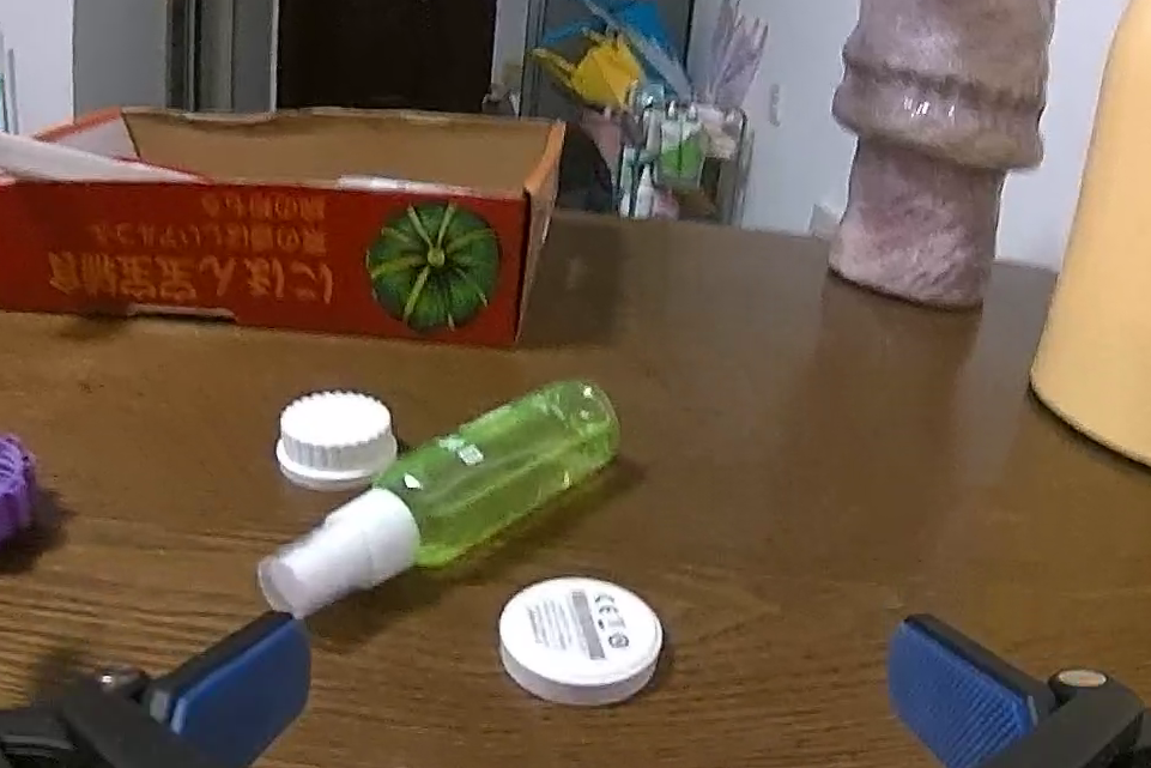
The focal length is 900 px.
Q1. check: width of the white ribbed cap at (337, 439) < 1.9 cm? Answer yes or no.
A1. No

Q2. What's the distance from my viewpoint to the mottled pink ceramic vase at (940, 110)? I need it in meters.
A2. 0.468 m

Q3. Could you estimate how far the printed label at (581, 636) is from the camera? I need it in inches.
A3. 8.6 in

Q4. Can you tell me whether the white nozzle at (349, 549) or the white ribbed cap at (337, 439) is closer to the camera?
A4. The white nozzle

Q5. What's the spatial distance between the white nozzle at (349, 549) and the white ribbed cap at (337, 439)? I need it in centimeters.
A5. 6.9 cm

